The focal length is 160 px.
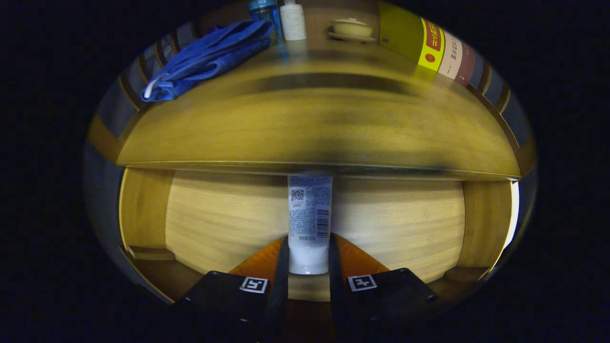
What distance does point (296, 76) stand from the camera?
0.360 feet

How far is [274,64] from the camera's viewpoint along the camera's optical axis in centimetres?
12.6

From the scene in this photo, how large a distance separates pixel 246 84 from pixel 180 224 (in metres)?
0.230

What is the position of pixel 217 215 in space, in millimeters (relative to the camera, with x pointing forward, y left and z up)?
(162, 113, -53)

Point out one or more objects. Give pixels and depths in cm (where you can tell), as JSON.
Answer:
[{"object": "blue towel", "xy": [209, 57]}, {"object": "open drawer", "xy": [214, 219]}, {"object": "lidded bowl", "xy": [352, 28]}, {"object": "white tube", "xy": [309, 214], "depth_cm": 12.6}, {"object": "wooden table", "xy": [314, 128]}]

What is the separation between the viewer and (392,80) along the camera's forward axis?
0.334 feet

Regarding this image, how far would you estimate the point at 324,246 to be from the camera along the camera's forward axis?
0.122 metres

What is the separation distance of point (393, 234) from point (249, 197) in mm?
166

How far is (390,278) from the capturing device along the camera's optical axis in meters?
0.061

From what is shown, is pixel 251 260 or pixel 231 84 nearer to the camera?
pixel 251 260

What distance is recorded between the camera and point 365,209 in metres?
0.150

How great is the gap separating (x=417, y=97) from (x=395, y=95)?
25 mm

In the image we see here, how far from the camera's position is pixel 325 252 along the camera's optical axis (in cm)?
12.0

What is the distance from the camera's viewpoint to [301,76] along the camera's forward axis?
10.9 cm

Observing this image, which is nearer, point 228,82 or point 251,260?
point 251,260

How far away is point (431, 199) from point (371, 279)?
14.4cm

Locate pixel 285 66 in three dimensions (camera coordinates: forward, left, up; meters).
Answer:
(0.121, 0.025, 0.133)

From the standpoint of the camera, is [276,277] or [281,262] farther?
[281,262]
